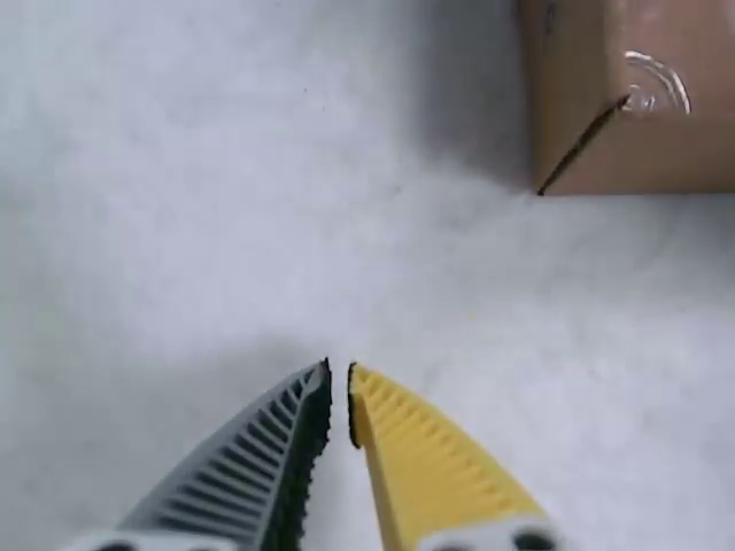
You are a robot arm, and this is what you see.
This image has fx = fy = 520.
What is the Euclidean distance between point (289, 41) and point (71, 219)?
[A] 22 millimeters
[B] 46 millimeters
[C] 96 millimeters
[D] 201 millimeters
C
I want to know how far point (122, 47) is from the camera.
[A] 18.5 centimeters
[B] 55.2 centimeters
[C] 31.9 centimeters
A
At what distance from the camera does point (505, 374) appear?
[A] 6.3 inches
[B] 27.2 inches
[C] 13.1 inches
A
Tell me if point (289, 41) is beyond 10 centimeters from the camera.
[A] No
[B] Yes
B
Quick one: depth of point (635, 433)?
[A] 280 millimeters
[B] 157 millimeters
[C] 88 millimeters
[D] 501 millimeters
B
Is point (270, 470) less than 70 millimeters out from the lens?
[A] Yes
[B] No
B
